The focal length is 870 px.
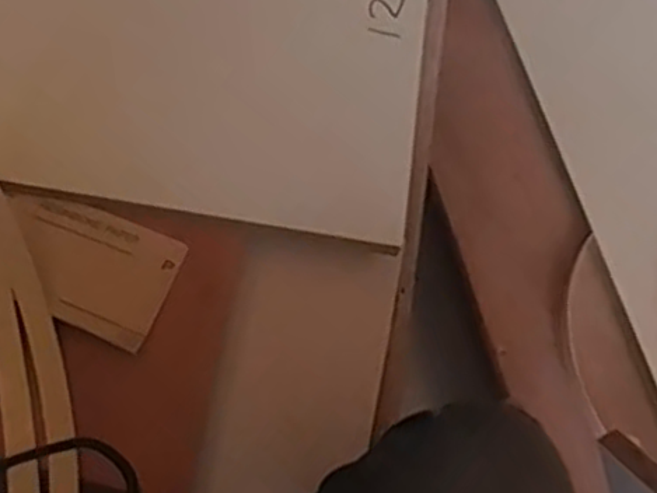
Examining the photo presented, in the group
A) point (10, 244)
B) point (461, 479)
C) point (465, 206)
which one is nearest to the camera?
point (461, 479)

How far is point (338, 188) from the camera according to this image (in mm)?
713

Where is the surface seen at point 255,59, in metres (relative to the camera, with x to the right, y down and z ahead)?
(-0.062, -0.155, 0.705)

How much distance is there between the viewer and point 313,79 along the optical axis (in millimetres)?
717

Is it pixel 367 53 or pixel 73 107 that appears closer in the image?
pixel 73 107

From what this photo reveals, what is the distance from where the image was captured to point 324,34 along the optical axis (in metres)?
0.738

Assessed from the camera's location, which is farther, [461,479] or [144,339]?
[144,339]

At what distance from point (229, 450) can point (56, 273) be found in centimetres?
19.1

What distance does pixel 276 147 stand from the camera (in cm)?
70.8

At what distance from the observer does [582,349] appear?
0.914 meters

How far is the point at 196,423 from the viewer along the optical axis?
659 millimetres

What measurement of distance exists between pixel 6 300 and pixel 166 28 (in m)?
0.249

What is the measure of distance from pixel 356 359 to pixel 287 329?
0.058 m

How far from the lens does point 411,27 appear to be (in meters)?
0.781

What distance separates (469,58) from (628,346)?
1.171 feet

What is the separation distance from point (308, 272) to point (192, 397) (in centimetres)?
13.9

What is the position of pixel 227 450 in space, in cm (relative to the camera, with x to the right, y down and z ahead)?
(-7.9, 15.3, 65.9)

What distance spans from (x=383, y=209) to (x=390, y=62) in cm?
13.0

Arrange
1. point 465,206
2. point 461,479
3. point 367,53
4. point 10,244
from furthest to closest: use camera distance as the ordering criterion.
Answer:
1. point 465,206
2. point 367,53
3. point 10,244
4. point 461,479

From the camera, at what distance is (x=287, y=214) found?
714 mm

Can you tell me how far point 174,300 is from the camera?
68.3cm

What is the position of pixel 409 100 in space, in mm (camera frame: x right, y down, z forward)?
(63, -121, 726)

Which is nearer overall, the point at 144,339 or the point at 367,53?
the point at 144,339
